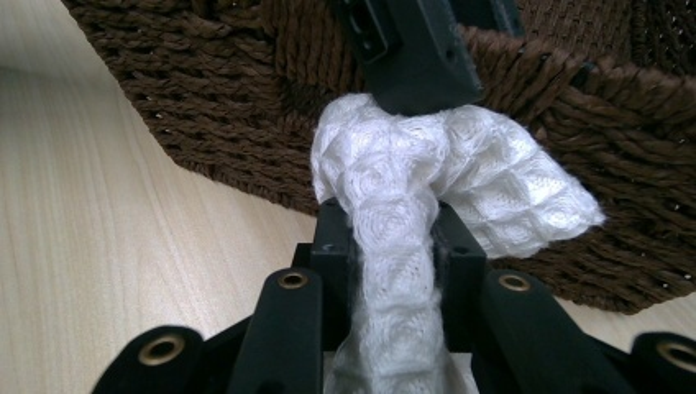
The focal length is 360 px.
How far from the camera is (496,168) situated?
0.259 ft

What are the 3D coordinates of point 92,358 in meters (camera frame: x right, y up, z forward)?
(-0.112, -0.071, 0.156)

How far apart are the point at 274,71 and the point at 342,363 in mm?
91

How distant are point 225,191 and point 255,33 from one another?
112mm

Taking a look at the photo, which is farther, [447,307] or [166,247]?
[166,247]

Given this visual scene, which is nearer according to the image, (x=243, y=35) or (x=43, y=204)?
(x=243, y=35)

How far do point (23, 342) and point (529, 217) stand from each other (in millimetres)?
210

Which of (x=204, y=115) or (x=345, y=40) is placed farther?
(x=204, y=115)

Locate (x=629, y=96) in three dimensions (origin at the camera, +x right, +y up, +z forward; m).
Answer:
(0.065, 0.023, 0.082)

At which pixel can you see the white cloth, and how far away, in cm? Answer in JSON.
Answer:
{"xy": [394, 214], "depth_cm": 7.4}

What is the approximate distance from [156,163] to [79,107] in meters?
0.077

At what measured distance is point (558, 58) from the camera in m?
0.082

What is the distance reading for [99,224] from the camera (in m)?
0.189

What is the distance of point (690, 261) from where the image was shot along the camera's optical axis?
0.123 meters

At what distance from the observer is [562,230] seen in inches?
3.15

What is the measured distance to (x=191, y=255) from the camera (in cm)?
18.2

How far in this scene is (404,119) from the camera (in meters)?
0.076

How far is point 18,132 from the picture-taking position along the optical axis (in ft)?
0.721
